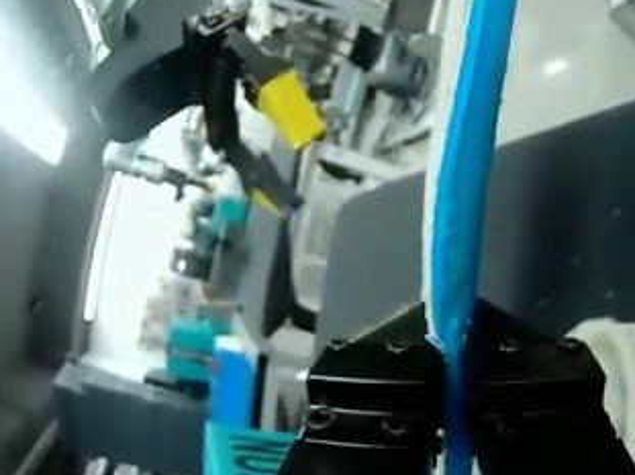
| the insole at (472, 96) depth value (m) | 0.08 |
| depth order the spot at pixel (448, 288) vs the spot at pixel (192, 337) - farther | spot at pixel (192, 337) |
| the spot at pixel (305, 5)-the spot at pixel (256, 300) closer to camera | spot at pixel (256, 300) |
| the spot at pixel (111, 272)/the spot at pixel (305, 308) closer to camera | spot at pixel (305, 308) |
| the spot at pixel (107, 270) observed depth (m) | 5.24 |
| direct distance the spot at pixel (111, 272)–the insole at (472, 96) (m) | 5.92 |
